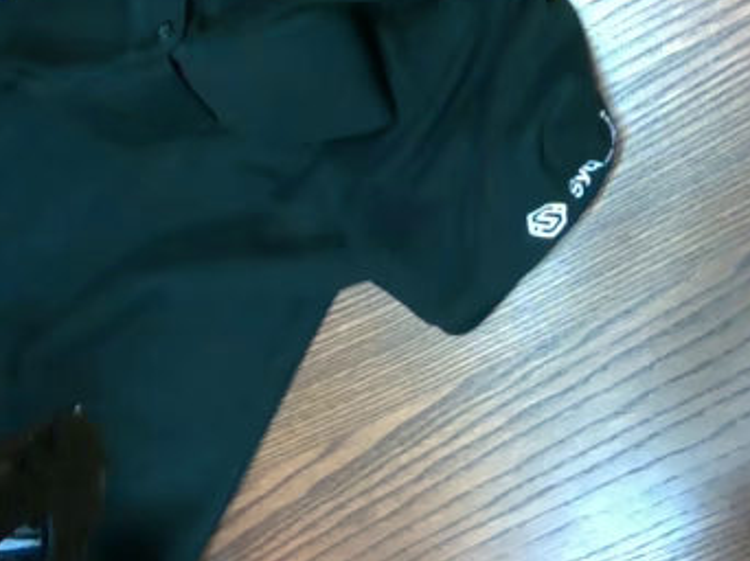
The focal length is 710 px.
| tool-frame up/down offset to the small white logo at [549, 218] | Down 2.9 inches |
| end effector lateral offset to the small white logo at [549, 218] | Right 2.0 inches |
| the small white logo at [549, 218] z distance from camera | 12.5 inches |
